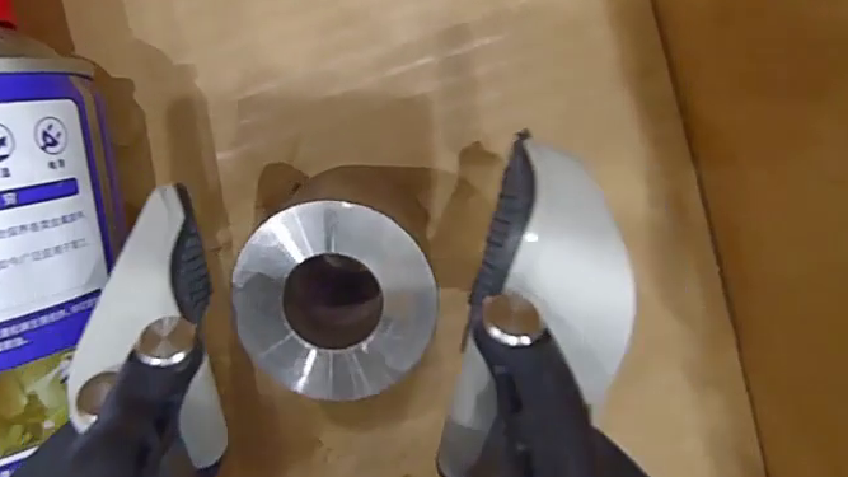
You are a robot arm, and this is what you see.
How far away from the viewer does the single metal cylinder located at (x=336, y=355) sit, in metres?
The single metal cylinder located at (x=336, y=355) sits about 0.110 m away.

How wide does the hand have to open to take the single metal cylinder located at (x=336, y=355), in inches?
Approximately 1.5 in.

